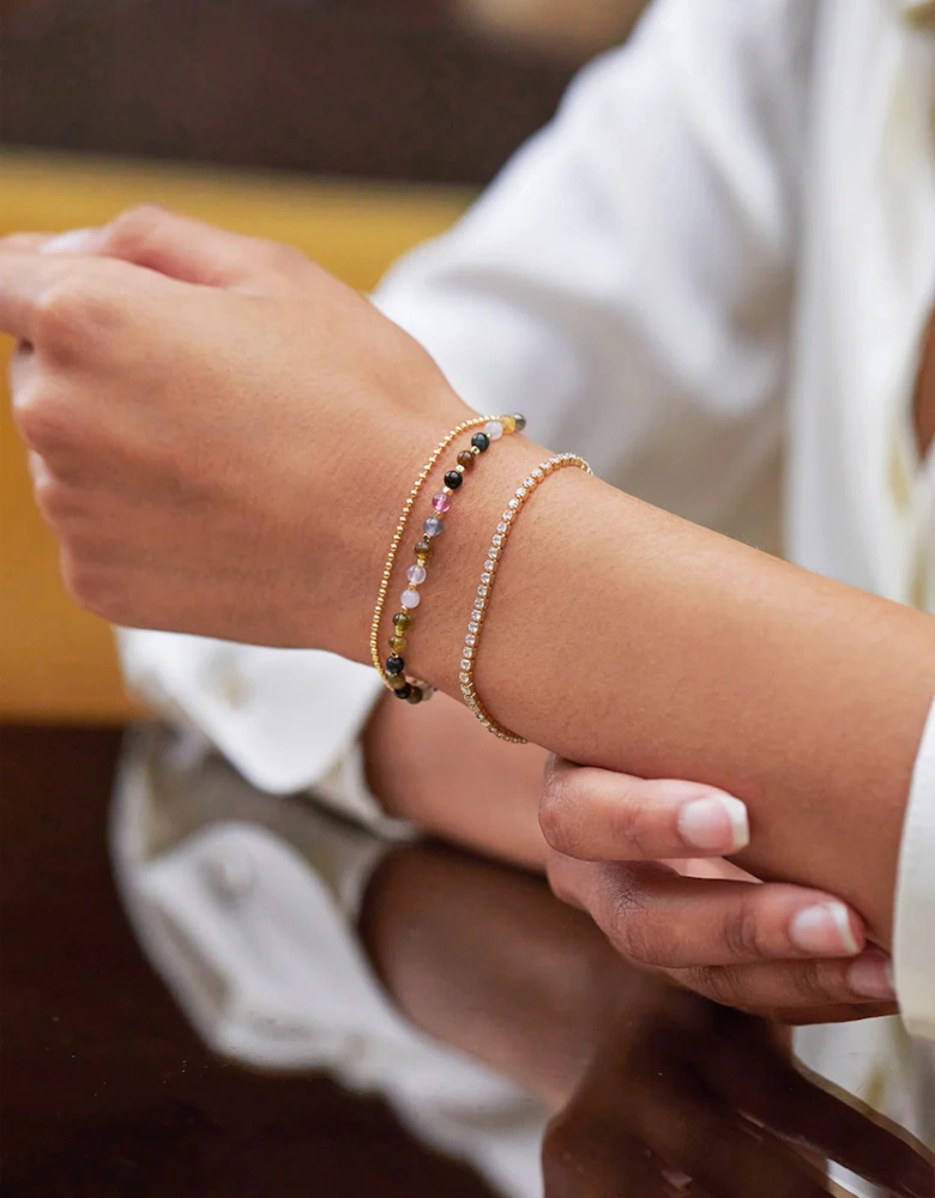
camera-nearest of the tourmaline beaded bracelet at <426, 545> and the shirt cuff at <266, 711> ... The tourmaline beaded bracelet.
measured distance the tourmaline beaded bracelet at <426, 545> to the shirt cuff at <266, 711> ... 138 mm.
